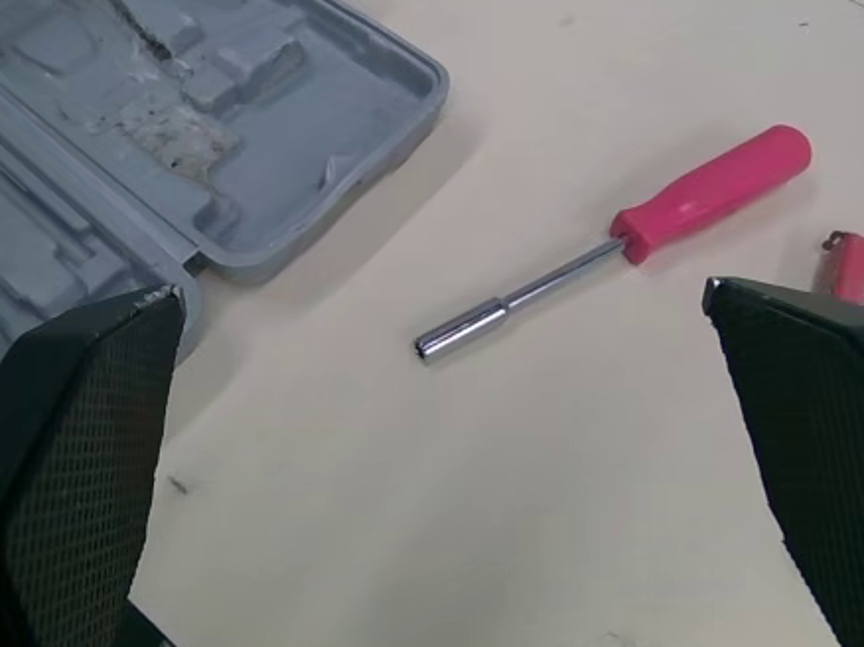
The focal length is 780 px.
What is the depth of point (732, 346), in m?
0.097
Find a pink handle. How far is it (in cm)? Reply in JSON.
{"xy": [697, 200], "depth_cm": 30.0}
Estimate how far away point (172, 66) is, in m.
0.332
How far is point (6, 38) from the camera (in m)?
0.338
